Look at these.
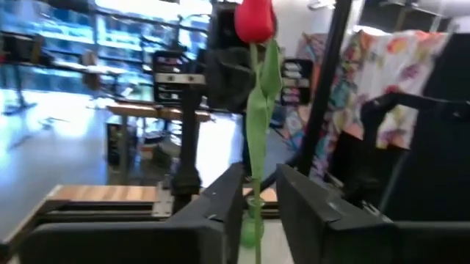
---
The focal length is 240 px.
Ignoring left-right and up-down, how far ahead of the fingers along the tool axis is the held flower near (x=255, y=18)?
About 11.0 centimetres.
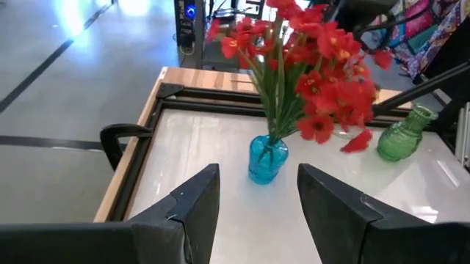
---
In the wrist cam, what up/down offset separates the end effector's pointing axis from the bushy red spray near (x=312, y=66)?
Up by 3.7 centimetres.
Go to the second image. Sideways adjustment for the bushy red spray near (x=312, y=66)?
Right by 6.8 centimetres.
